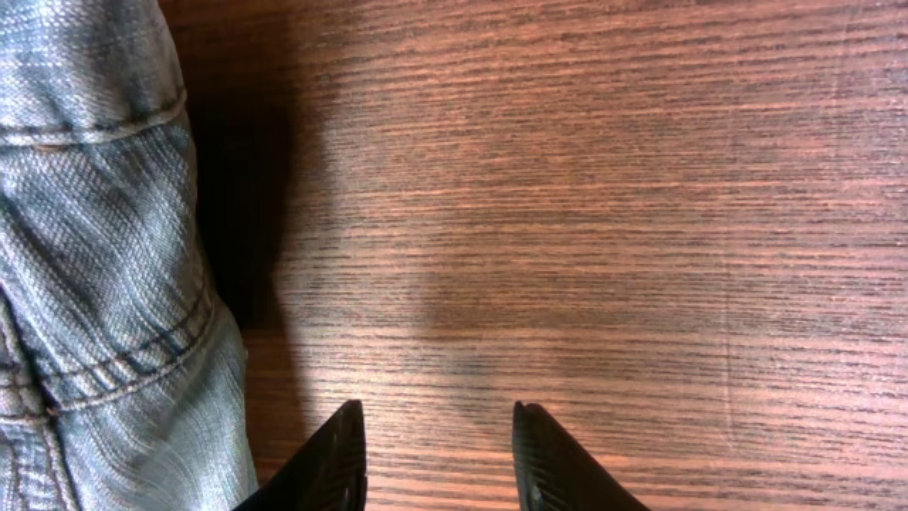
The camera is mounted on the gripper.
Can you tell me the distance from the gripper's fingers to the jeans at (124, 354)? 66 mm
